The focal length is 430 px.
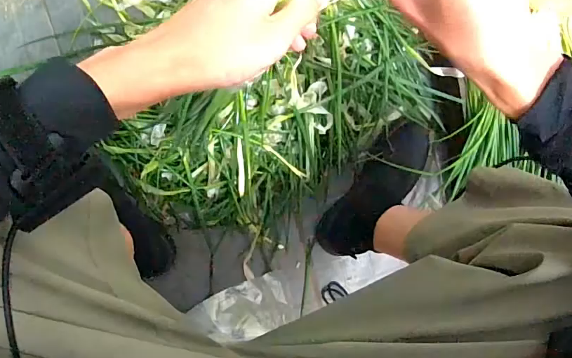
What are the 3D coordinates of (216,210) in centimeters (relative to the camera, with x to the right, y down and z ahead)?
(-11.7, 5.3, 72.2)

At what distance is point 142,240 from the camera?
28.92 inches

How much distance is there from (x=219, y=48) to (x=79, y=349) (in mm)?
247

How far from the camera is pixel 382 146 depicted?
0.750m

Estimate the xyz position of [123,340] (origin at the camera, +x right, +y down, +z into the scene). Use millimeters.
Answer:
(-137, 137, 329)

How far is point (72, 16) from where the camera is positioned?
25.68 inches

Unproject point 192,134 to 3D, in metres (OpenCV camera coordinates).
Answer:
(-0.142, -0.069, 0.645)

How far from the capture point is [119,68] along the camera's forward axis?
0.204 metres

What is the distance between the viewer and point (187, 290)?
75.8cm

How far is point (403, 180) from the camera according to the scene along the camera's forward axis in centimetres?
80.8

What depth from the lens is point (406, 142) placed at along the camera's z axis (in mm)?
770

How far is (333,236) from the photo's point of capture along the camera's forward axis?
0.797 meters

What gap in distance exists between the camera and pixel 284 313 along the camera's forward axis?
622mm

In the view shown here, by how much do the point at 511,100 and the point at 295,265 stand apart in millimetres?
605
